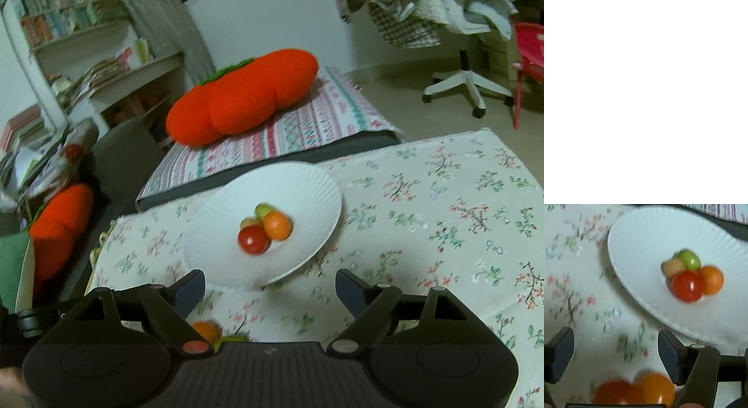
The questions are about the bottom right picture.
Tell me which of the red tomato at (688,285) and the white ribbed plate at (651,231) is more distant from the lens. It's the white ribbed plate.
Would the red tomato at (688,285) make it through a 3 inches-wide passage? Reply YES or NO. YES
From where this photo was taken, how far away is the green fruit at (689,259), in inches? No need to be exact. The green fruit at (689,259) sits about 12 inches away.
